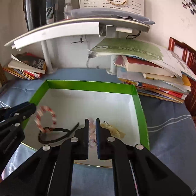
In this image, which is closer: point (59, 66) or point (159, 133)? Answer: Point (159, 133) is nearer the lens.
In this image, which is closer: point (39, 36) or point (63, 116)? Answer: Point (39, 36) is nearer the lens.
In this image, which is closer: point (133, 102) or point (40, 139)? Answer: Point (40, 139) is nearer the lens.
